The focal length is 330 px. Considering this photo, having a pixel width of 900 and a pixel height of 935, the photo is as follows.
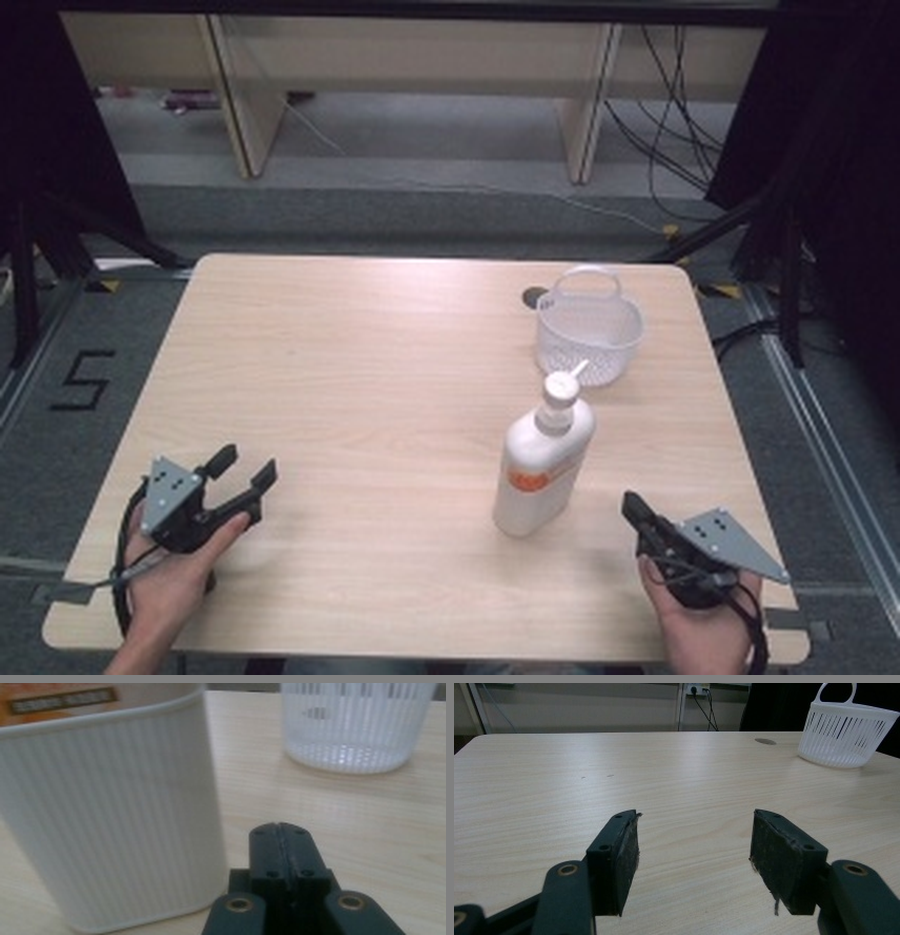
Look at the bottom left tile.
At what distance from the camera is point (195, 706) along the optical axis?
0.135 meters

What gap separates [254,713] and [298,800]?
22.3 centimetres

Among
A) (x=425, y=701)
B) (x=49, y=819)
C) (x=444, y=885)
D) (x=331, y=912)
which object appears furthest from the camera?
(x=425, y=701)

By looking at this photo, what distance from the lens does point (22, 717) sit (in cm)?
12.0

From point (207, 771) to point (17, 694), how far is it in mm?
75

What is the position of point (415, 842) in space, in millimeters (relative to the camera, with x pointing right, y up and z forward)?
(134, -24, 218)

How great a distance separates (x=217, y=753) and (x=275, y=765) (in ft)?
0.235

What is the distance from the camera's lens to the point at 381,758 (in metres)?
0.282

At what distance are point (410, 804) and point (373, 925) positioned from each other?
9.03 inches

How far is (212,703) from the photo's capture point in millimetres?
516

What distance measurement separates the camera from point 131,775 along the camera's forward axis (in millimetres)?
139

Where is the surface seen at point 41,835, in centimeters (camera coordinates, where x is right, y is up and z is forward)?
(-7.7, -1.2, 14.6)

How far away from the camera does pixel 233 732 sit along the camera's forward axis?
0.415 metres

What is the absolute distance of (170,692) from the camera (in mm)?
126

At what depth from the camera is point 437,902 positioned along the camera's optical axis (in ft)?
0.580

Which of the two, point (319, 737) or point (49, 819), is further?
point (319, 737)

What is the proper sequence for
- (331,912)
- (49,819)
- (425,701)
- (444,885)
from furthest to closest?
(425,701)
(444,885)
(49,819)
(331,912)

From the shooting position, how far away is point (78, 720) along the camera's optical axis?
0.123m

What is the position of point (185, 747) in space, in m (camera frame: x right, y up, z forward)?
(-0.015, 0.025, 0.140)

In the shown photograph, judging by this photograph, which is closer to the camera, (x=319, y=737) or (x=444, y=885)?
(x=444, y=885)

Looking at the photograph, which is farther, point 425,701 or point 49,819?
point 425,701

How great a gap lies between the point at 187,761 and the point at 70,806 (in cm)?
5.2

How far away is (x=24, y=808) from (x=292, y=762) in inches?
9.90
